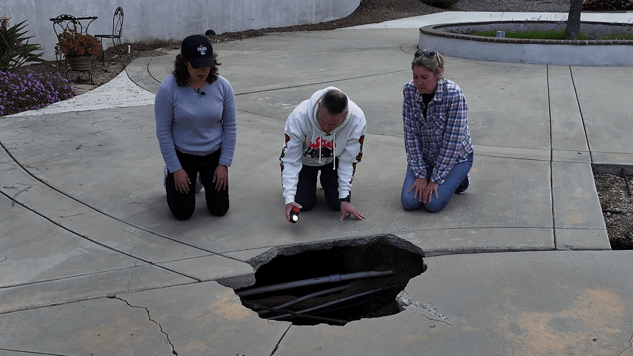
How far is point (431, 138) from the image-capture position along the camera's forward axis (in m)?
4.23

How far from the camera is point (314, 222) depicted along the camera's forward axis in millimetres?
3986

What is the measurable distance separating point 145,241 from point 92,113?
3.68 m

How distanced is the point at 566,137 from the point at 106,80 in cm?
697

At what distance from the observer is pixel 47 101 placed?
7.33m

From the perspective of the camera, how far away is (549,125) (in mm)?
6145

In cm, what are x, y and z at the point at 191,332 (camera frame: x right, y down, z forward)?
(-62, 77, 277)

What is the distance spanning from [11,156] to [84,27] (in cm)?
665

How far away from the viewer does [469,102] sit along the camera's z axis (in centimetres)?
716

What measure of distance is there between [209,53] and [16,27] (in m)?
7.16

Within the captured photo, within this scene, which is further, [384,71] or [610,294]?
[384,71]

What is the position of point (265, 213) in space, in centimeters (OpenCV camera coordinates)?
(-38, 26, 411)

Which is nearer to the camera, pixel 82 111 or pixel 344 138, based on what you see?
pixel 344 138

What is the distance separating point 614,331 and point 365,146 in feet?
10.4

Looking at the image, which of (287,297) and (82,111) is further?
(82,111)

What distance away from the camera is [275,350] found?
2627 mm

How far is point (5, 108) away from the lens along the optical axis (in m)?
6.74

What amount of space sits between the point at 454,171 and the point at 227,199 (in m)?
1.70

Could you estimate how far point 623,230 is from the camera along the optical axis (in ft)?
12.9

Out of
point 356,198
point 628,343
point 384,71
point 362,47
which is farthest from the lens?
point 362,47

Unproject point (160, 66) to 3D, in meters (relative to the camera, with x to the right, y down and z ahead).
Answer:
(-2.80, -2.00, 10.01)

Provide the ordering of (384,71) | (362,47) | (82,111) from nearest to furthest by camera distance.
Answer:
(82,111)
(384,71)
(362,47)

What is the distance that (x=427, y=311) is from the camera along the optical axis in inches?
116
